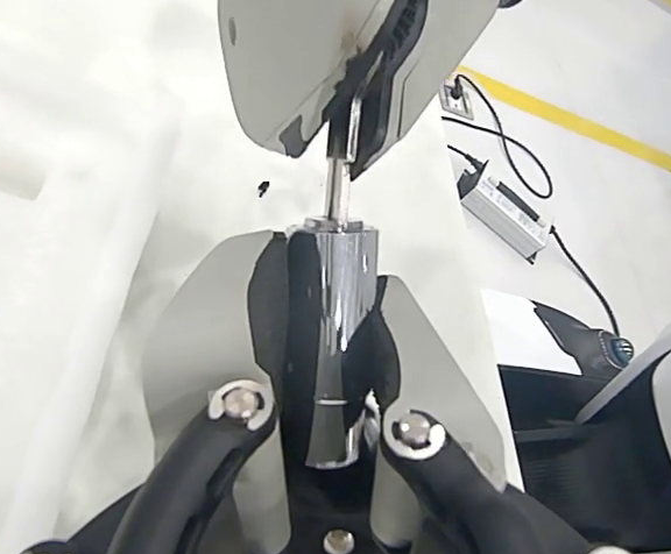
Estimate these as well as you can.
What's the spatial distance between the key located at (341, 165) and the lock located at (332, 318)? 3.2 cm
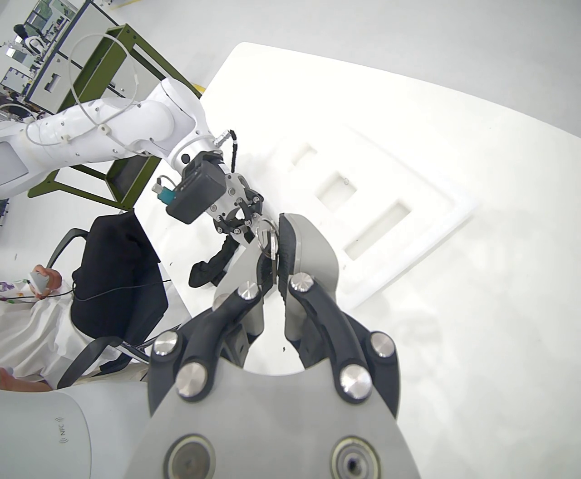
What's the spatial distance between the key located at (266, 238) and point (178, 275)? 47.8 cm
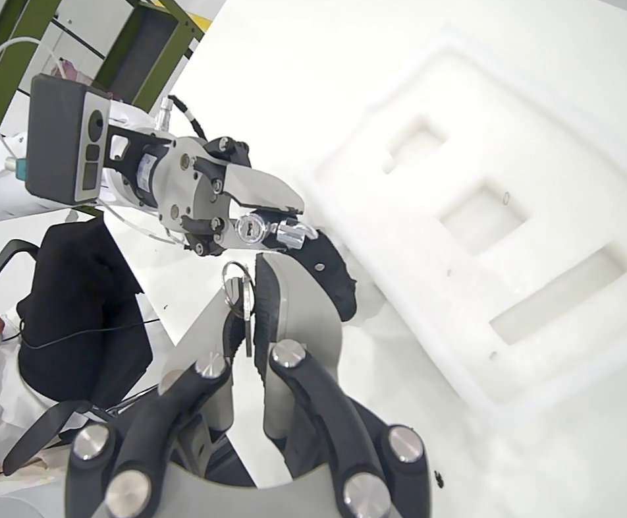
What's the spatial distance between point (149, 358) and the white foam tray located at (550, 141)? 78.5 cm
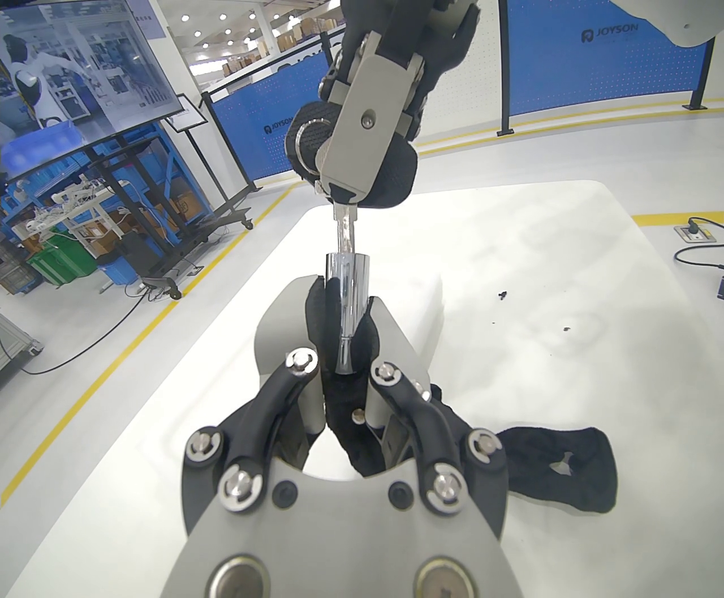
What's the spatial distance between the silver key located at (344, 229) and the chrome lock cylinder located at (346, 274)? 2.0 cm
